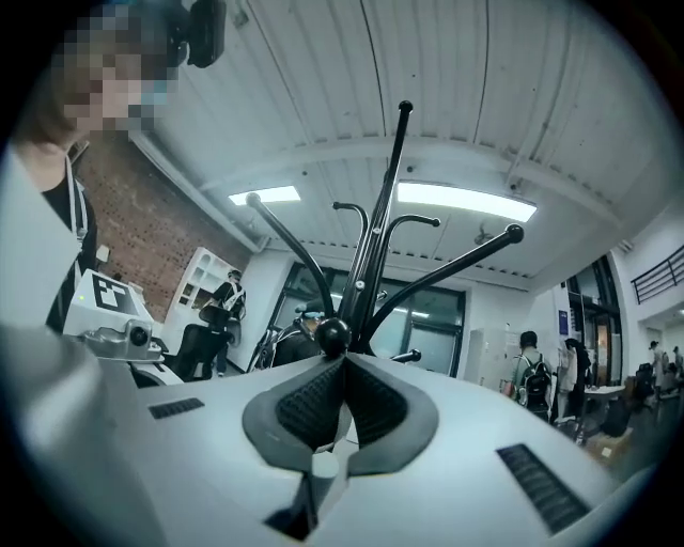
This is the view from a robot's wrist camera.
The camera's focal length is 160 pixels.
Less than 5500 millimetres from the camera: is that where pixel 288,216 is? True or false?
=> true
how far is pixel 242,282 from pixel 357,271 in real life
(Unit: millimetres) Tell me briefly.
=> A string stretched from pixel 357,271 to pixel 242,282 would measure 4152 millimetres.
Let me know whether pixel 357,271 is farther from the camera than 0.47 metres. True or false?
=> false
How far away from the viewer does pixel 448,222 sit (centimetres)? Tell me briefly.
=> From the viewpoint of this photo, pixel 448,222 is 174.9 centimetres away.
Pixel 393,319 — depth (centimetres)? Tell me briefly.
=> Measured from the camera, pixel 393,319 is 273.0 centimetres away.
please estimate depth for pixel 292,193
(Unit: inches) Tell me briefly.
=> From the lens, pixel 292,193 is about 62.6 inches away.
